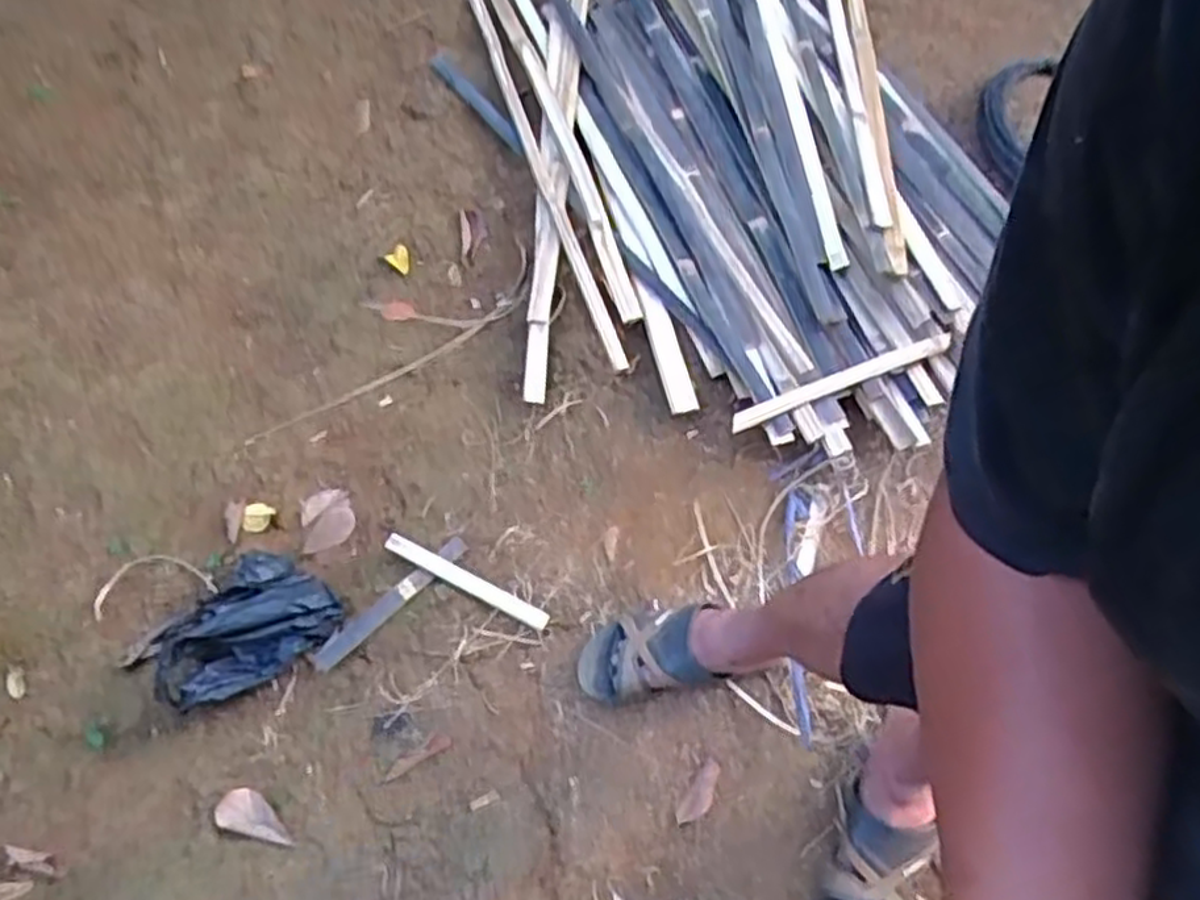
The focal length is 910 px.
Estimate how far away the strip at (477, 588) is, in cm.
123.6
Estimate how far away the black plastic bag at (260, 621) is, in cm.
118.8
